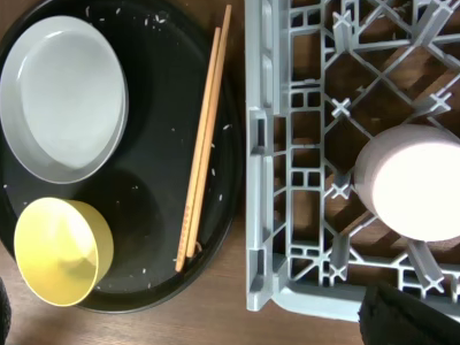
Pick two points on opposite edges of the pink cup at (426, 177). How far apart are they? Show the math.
Actual size: about 6.0 cm
Endpoints: (386, 226), (458, 140)
Apparent size = sqrt((458 - 386)^2 + (226 - 140)^2) = 112 px
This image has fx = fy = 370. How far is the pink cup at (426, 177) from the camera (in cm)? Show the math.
Depth = focal length * actual size / apparent size = 370 * 6.0 / 112 = 19.8 cm
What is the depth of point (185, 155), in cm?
38.1
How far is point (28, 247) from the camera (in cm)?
43.0
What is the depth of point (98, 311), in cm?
41.9
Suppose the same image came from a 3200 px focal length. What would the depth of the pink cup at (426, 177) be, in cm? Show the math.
Depth = focal length * actual size / apparent size = 3200 * 6.0 / 112 = 171.4 cm
